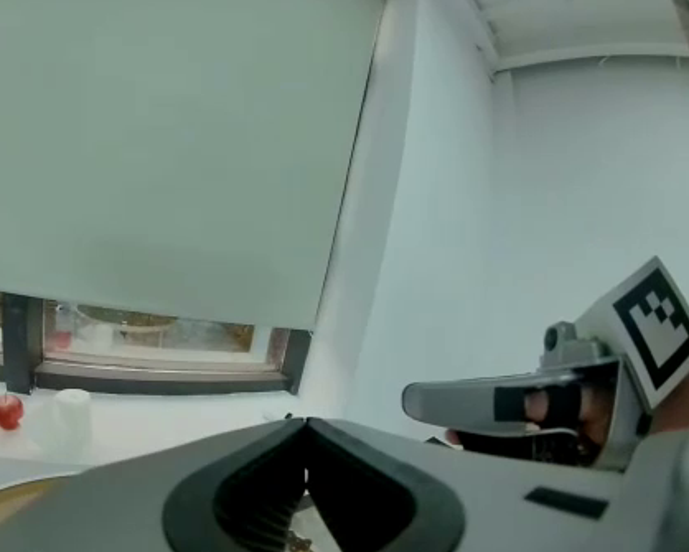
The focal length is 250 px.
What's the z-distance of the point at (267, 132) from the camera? 0.682 metres
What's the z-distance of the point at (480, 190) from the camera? 1.299 metres
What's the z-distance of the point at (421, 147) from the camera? 0.866 metres
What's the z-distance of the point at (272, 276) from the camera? 0.747 metres
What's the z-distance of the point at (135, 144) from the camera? 0.445 metres
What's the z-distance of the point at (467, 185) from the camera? 1.171 metres
